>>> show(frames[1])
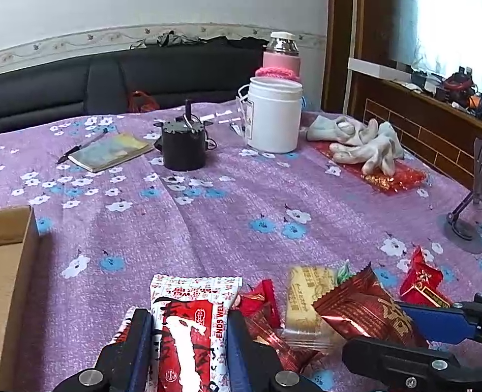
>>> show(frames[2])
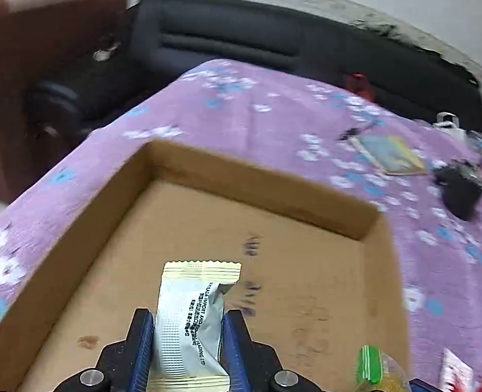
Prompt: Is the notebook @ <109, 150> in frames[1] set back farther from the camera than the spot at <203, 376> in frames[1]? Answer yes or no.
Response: yes

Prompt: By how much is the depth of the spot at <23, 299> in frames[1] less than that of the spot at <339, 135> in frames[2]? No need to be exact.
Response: 251 mm

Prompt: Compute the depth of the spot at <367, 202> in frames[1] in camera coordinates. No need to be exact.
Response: 365 mm

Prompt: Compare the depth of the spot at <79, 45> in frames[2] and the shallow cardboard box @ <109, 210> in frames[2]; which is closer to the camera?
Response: the shallow cardboard box @ <109, 210> in frames[2]

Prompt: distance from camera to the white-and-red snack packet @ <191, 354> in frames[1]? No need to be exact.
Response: 100 mm

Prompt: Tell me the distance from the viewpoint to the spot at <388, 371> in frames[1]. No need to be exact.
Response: 107 mm

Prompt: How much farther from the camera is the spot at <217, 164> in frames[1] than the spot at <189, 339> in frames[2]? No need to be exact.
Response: 323 mm

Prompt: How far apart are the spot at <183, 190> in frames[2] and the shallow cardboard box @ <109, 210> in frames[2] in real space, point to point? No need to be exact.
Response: 73 mm

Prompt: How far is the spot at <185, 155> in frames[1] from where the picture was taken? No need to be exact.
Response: 397 mm

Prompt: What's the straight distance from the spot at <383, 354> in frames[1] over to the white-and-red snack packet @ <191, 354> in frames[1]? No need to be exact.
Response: 83 mm

